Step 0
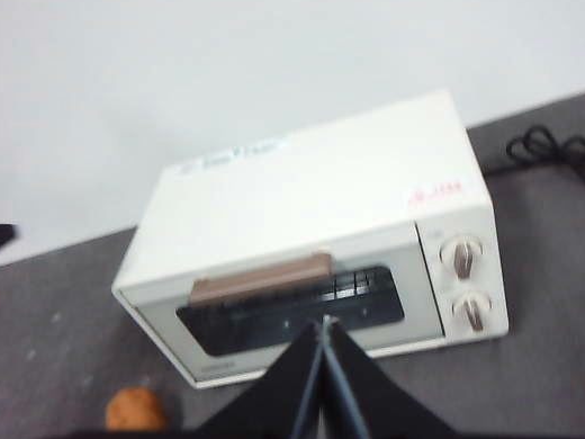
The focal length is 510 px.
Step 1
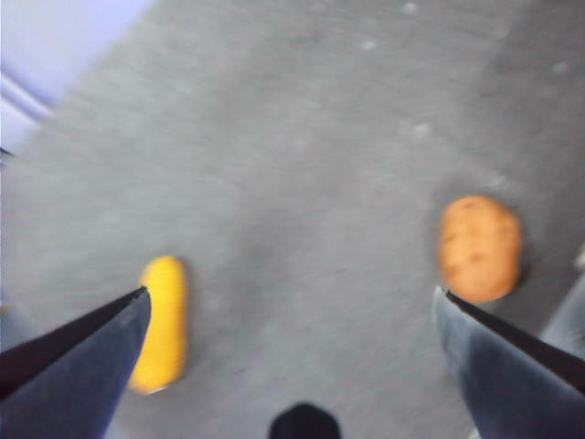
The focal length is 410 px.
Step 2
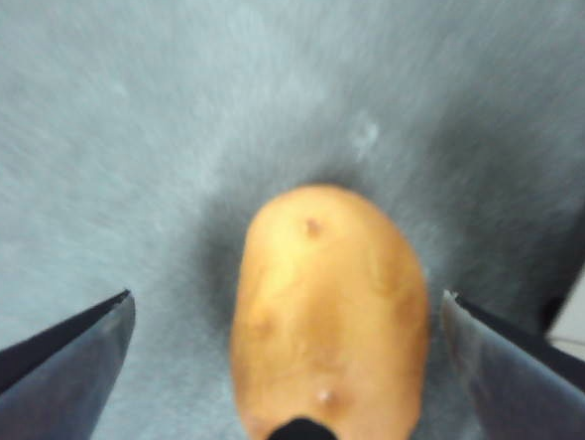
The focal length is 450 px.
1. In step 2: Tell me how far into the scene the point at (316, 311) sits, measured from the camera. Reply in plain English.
I'd estimate 125mm.
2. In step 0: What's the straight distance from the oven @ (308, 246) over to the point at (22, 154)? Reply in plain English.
641mm
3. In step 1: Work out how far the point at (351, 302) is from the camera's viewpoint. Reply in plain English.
Somewhere near 392mm.
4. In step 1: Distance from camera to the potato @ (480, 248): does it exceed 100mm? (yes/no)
yes
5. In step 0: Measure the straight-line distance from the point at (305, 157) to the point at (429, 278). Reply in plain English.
Straight line: 191mm.
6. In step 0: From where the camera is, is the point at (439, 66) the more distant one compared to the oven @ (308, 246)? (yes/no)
yes
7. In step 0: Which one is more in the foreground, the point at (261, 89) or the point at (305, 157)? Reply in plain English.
It looks like the point at (305, 157) is nearer.
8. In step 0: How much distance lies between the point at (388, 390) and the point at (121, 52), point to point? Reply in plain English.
About 782mm apart.
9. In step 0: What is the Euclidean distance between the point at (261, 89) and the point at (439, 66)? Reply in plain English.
Around 281mm, point to point.
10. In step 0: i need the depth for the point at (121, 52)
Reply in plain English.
773mm from the camera.
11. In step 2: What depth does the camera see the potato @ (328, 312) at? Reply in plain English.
Around 124mm.
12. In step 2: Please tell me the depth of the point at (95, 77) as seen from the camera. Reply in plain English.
The point at (95, 77) sits about 176mm away.
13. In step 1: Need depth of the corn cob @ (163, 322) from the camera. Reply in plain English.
Roughly 410mm.
